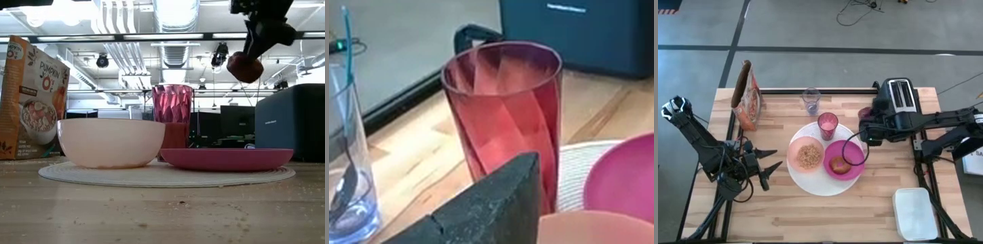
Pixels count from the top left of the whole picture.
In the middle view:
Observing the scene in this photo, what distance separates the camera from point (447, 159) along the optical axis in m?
0.56

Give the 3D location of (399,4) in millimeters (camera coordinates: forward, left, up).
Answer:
(3651, 628, 843)

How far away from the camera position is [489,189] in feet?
0.28

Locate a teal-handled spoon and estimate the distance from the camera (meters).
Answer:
[343, 119], 0.421 meters

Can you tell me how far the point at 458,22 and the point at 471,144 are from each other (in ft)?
9.58

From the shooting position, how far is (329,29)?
10.919ft

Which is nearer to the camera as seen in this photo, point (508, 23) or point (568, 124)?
point (568, 124)

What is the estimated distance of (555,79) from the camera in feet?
1.18

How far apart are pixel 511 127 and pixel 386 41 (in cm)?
283.4

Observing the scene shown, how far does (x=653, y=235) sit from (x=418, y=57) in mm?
2594

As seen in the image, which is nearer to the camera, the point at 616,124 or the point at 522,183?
the point at 522,183

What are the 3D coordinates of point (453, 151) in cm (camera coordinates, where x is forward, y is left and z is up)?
(57.1, 3.9, -3.2)

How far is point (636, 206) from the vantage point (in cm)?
43.9

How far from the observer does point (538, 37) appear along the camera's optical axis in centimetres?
68.6

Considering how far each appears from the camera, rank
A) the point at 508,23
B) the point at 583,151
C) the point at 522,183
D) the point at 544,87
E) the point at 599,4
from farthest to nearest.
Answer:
the point at 508,23, the point at 599,4, the point at 583,151, the point at 544,87, the point at 522,183

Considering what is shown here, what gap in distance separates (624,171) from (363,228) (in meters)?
0.24

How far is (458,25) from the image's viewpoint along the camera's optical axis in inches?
124.95

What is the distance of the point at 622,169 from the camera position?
47.2 cm
